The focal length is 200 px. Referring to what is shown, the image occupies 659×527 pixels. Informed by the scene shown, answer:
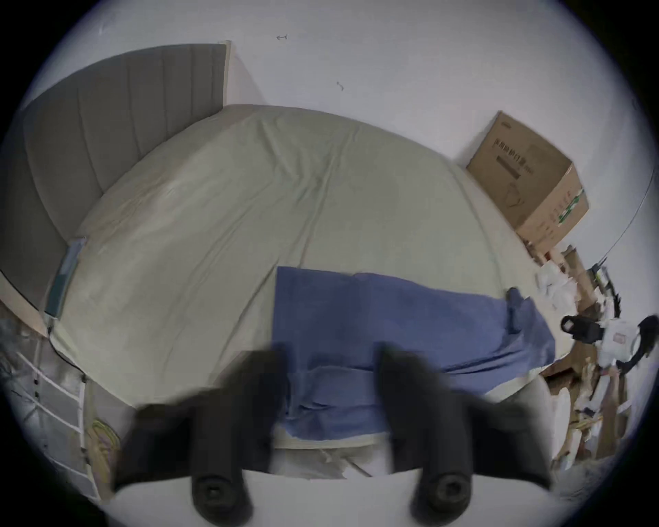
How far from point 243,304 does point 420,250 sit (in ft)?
1.00

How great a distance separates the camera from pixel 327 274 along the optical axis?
258mm

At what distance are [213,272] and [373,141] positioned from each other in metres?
0.73

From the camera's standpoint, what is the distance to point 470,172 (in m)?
0.95

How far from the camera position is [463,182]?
2.350ft

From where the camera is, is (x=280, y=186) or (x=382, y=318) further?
(x=280, y=186)

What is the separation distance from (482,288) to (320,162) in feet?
1.54

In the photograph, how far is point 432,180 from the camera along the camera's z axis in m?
0.57

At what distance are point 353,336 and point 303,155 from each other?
0.43 metres

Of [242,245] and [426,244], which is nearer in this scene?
[242,245]

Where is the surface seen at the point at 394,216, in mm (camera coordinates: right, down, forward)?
(132, -98, 376)

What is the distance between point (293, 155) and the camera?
426 millimetres

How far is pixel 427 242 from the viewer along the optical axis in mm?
358

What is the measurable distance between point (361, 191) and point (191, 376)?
425 millimetres

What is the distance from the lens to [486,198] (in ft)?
2.37

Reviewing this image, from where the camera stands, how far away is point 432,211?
1.436ft

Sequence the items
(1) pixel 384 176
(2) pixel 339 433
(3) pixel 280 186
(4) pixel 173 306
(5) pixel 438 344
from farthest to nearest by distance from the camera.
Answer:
(1) pixel 384 176
(3) pixel 280 186
(5) pixel 438 344
(4) pixel 173 306
(2) pixel 339 433

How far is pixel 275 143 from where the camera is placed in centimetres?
45.5

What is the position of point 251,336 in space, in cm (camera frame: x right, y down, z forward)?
(-8.4, 7.8, 19.1)

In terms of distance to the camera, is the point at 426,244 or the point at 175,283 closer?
the point at 175,283

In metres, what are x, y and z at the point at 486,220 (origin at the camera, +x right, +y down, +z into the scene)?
(0.568, -0.161, 0.548)

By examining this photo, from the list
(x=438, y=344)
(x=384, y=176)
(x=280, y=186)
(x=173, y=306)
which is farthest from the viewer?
(x=384, y=176)

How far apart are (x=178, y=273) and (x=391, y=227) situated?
1.160ft
